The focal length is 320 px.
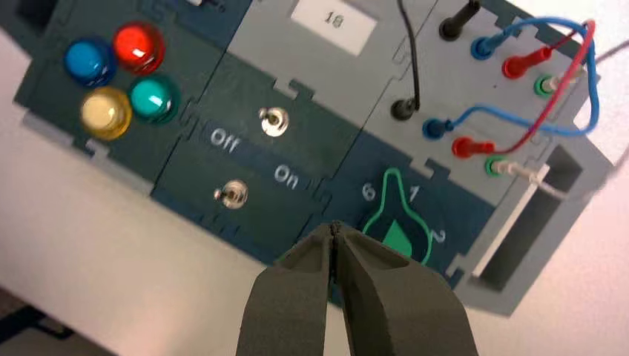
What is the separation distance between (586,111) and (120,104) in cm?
29.3

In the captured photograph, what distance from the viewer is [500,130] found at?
0.195 m

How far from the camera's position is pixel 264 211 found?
0.674ft

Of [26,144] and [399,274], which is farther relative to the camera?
[26,144]

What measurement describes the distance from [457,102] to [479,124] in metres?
0.020

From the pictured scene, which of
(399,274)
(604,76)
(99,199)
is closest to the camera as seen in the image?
(399,274)

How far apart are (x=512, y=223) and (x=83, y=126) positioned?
0.291m

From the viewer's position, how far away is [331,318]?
0.923 feet

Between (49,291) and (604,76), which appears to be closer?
(604,76)

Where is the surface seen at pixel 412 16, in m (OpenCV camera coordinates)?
(0.061, -0.098, 0.192)

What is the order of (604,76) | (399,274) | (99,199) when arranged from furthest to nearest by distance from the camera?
(99,199), (604,76), (399,274)

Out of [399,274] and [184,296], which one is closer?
[399,274]

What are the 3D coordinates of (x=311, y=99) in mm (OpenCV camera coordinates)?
(-1, -48, 199)

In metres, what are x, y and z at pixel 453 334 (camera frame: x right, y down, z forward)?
(0.031, 0.036, 0.070)

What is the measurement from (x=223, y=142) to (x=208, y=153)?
0.041ft

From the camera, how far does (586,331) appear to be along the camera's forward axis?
8.11 inches

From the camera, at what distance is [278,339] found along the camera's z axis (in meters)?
0.069

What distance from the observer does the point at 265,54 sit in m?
0.198

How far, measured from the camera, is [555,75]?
0.623ft

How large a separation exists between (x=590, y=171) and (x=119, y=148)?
30.1cm

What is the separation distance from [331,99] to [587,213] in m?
0.178

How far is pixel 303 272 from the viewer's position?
0.281 ft

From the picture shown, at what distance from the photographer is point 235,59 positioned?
19.9cm
